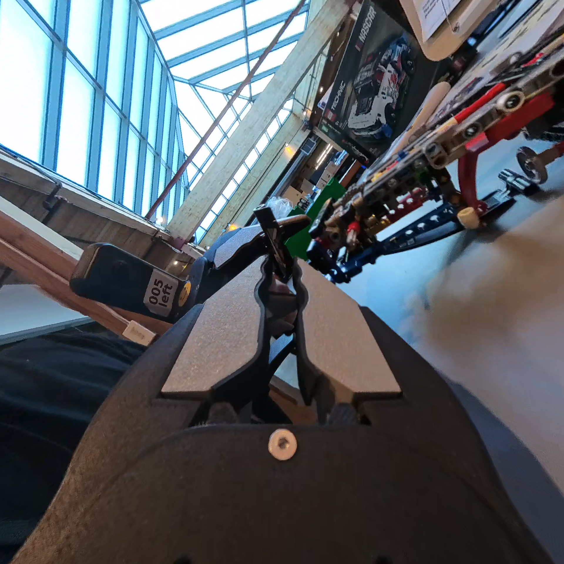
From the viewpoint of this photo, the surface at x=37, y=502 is 184 mm away.
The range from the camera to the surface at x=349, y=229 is 164 mm.
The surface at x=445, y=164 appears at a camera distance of 130 mm.
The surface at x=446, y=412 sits 60 mm from the camera.
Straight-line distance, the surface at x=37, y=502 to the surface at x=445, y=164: 370 mm.
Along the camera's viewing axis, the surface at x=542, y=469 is 72 mm out.
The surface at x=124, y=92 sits 4725 mm from the camera.
